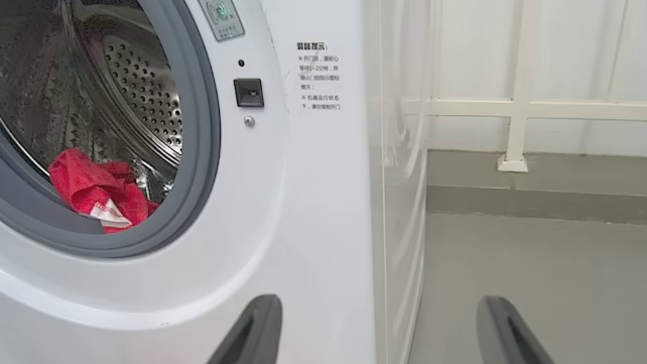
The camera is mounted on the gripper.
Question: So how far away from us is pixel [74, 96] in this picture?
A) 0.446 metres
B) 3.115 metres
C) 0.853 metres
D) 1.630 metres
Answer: C

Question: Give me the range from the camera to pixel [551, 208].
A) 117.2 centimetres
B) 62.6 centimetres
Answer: A

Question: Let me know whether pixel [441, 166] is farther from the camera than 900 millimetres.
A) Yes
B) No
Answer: A

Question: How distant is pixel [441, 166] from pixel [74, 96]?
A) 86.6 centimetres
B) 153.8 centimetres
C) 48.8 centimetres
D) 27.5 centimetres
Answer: A

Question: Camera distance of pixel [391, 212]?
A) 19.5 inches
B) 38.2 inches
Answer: A

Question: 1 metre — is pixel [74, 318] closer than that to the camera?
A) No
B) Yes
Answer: B

